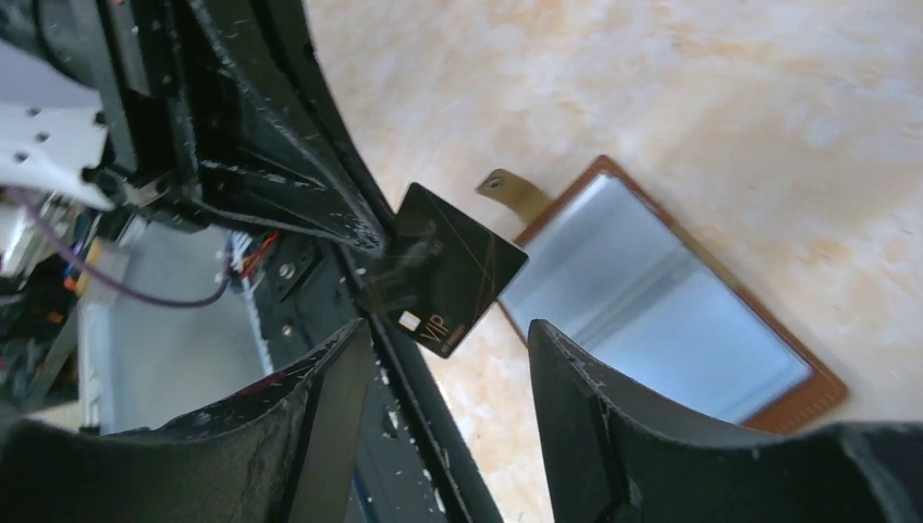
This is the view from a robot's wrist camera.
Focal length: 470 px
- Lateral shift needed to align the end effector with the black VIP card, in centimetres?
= 0.2 to the left
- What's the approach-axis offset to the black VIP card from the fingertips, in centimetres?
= 4.4
